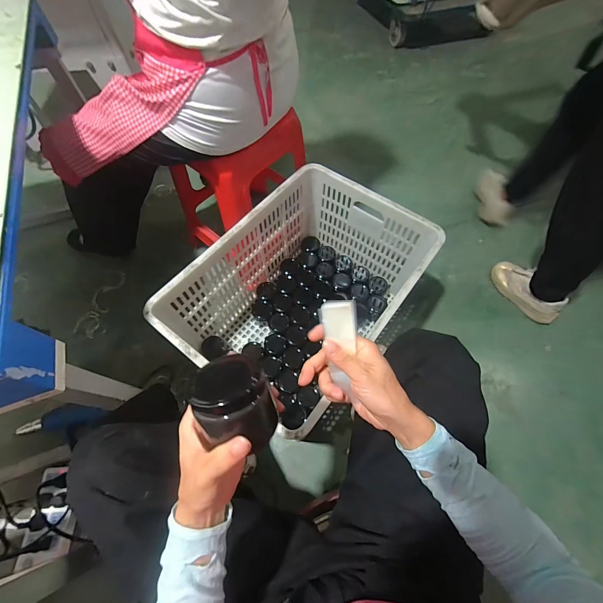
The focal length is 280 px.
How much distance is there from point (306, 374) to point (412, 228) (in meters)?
0.58

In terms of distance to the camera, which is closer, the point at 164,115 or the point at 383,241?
the point at 164,115

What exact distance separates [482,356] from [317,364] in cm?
79.9

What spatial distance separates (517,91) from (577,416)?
4.912ft

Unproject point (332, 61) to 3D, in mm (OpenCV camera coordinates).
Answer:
(165, -1254, 1487)

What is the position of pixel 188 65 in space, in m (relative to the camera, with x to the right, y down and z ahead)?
(-0.193, -0.402, 0.485)

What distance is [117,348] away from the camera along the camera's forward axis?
0.94 m

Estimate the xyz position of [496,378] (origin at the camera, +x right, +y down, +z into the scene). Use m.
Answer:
(0.609, 0.239, 0.886)

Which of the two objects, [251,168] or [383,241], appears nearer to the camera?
[251,168]

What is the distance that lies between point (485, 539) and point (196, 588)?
0.921 ft

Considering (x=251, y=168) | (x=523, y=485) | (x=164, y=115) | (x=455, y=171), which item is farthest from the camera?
(x=455, y=171)

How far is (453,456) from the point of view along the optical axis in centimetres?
28.1

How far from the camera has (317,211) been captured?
91.2cm

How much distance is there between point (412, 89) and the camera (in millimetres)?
1460

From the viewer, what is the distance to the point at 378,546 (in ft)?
1.25

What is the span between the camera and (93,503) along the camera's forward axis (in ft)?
1.20

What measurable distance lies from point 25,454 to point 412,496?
1.01 meters

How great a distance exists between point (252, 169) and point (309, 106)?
1.02 metres

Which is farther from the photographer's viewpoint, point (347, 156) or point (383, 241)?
point (347, 156)

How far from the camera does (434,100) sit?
1.42 meters

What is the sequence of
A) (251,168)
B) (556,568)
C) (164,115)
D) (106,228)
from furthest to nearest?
(106,228), (251,168), (164,115), (556,568)

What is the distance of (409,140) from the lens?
4.493ft

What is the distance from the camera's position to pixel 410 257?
2.639ft
